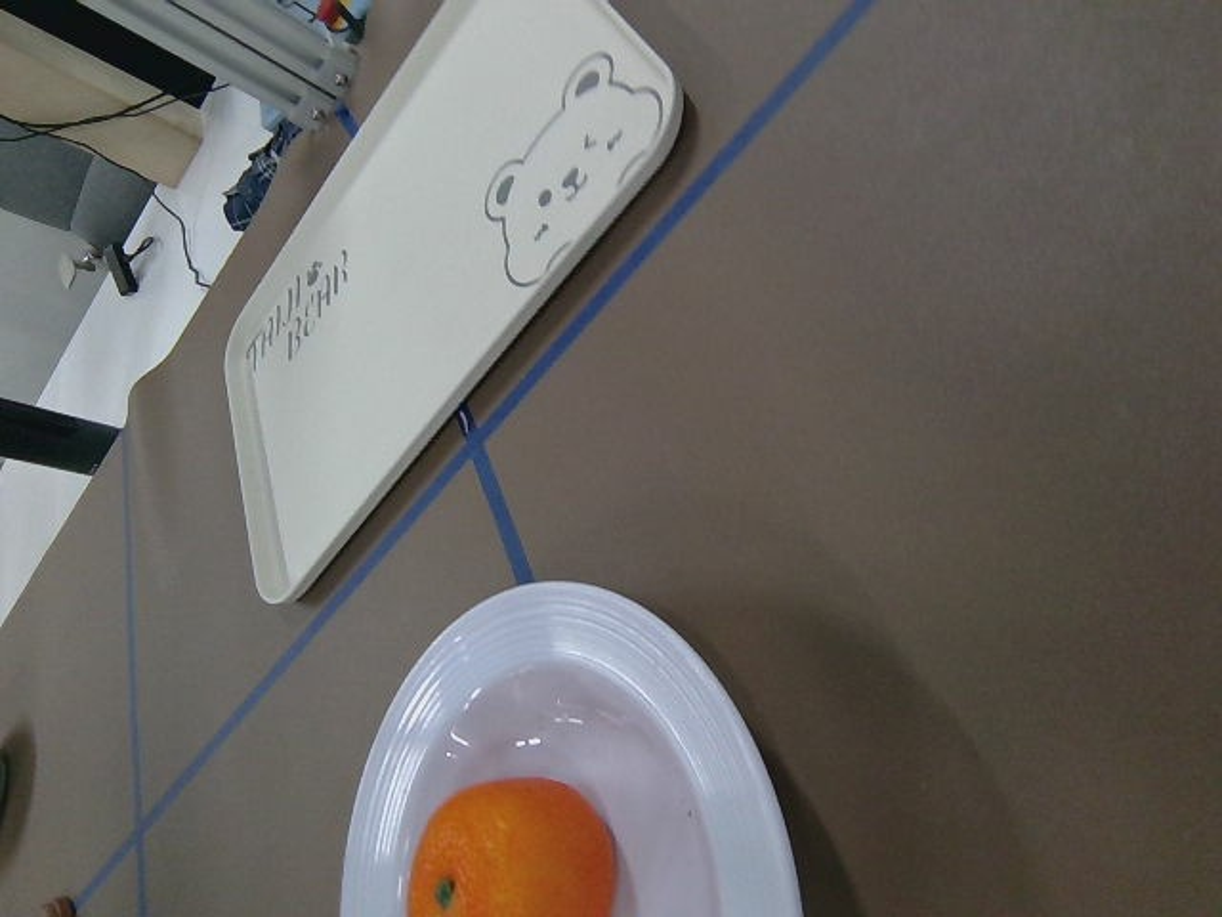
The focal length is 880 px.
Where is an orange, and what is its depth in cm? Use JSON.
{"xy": [510, 849], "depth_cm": 28.4}
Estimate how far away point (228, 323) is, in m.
0.719
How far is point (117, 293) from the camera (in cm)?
139.2
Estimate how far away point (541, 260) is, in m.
0.437
